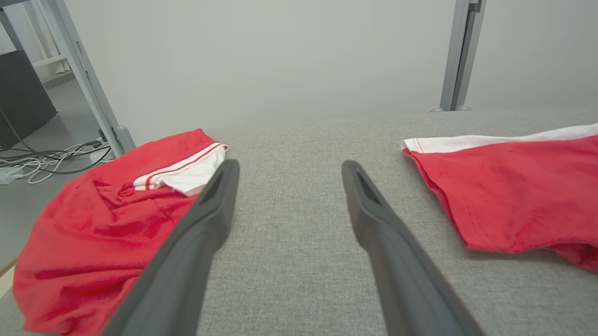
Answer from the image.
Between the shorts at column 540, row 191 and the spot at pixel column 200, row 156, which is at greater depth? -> the spot at pixel column 200, row 156
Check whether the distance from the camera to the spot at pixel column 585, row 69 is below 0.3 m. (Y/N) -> N
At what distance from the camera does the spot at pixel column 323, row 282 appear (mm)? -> 200 mm
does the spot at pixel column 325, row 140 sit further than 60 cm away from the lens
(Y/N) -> N
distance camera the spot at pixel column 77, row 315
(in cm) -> 18 cm
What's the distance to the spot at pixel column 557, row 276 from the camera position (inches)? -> 7 in
